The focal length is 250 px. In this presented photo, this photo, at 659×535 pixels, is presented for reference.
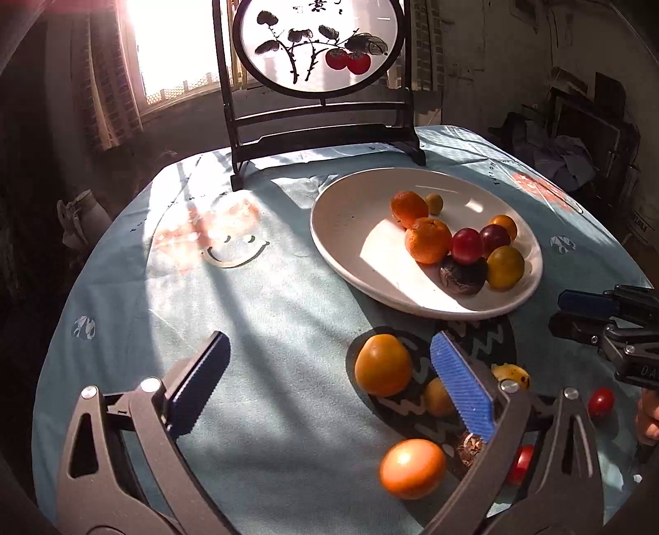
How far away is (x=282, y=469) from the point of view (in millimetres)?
118

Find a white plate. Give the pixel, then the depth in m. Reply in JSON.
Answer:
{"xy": [341, 230], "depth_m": 0.273}

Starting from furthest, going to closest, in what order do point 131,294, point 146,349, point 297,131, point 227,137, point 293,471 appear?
point 227,137
point 297,131
point 131,294
point 146,349
point 293,471

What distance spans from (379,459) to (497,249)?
198mm

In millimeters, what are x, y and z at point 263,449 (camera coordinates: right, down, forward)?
(-43, 122, 128)

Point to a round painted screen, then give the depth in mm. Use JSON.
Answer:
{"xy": [319, 45], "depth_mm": 324}

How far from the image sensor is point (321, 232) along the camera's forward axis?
0.24m

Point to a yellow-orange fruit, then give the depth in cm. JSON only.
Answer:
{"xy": [382, 364], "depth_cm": 14.3}

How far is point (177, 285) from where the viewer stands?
0.762 ft

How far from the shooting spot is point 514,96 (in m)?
0.91

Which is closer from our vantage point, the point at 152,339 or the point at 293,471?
the point at 293,471

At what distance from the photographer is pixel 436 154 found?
45.6 centimetres

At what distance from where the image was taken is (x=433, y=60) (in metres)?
0.71

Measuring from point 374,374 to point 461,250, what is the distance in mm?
120

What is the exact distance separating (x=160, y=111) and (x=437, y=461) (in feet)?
4.13

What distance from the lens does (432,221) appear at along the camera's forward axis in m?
0.22

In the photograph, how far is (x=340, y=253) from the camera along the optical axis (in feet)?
0.78

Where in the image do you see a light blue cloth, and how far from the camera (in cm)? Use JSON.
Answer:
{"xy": [246, 296], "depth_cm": 22.3}

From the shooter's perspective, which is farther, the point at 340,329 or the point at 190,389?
the point at 340,329

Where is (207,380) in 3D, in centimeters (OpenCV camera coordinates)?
(-4.7, 4.6, 8.2)

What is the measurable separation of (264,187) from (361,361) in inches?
12.14
